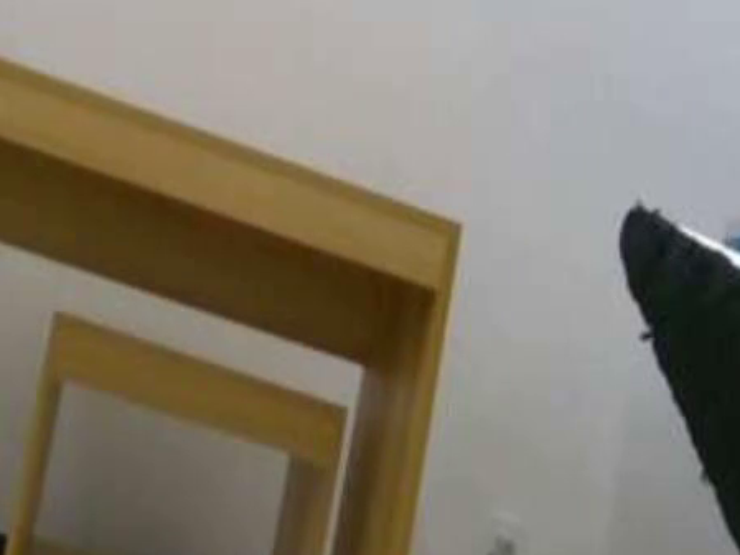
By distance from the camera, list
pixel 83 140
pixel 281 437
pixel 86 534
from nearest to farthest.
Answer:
pixel 83 140
pixel 281 437
pixel 86 534

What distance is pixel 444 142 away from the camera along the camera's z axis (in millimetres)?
2121

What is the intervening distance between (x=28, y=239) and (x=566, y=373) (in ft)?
4.560

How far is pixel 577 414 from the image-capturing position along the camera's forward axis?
7.253 ft

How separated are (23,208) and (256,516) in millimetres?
796

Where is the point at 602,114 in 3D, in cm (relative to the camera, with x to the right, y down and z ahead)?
(60.7, -33.2, 226.6)

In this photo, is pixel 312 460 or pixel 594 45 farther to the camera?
pixel 594 45

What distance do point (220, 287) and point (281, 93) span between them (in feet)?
1.706

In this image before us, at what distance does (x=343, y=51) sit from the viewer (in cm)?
204.7

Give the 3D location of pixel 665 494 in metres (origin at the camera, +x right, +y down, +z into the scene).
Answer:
(0.762, 0.431, 2.282)

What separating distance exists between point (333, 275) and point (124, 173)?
1.732 ft

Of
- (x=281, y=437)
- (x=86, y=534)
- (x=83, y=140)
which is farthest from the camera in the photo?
(x=86, y=534)

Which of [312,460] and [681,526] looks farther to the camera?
[681,526]

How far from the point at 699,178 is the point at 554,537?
2.770 feet

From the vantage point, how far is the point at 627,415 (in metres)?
2.255

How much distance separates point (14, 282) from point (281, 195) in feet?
2.696

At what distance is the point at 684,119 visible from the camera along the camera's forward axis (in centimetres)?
234.5

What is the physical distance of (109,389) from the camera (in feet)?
4.602

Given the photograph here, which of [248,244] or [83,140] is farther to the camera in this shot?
[248,244]

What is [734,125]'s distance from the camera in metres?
2.394

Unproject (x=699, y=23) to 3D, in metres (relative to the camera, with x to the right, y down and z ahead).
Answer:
(0.895, -0.533, 2.372)

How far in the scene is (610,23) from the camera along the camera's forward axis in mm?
2284

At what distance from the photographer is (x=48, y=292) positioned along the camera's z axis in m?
1.818
